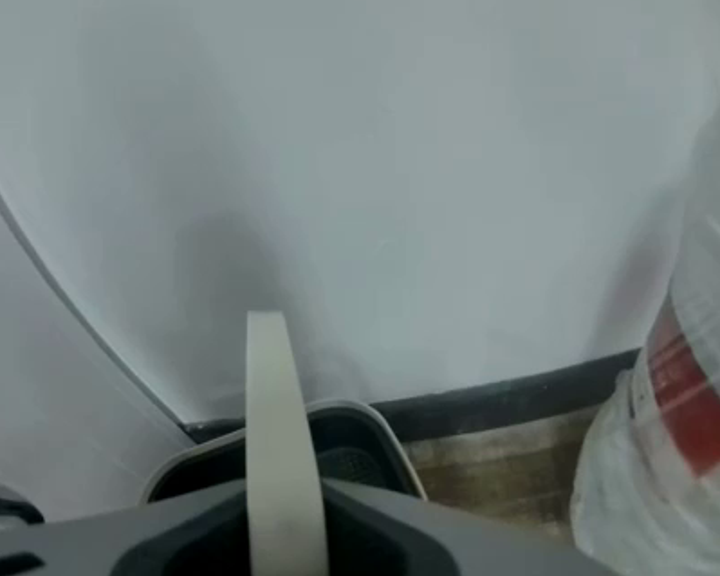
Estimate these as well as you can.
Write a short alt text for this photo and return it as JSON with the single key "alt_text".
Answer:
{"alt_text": "View down past a gripper toward a pale wall with a dark baseboard, an open dark container with a light rim, and a plastic-wrapped object with a red patch on the right"}
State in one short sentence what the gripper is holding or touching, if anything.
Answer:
The gripper doesn't clearly appear to be holding anything.
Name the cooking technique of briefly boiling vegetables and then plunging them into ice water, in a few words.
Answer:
Blanching
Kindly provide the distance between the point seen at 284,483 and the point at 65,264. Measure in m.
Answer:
0.350 m
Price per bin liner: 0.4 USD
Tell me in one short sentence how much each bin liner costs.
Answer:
Each bin liner costs 0.4 USD.
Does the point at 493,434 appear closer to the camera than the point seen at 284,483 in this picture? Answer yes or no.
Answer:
No
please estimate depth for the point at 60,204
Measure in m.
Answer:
0.172 m
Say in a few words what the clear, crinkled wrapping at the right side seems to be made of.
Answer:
Thin transparent plastic
